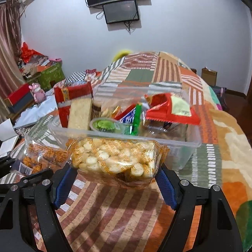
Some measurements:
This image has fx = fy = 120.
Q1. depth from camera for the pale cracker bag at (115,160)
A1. Roughly 9 cm.

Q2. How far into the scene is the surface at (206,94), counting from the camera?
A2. It's about 39 cm away.

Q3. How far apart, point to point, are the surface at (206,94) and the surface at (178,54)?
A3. That's roughly 121 cm.

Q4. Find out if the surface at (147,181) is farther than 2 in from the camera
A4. yes

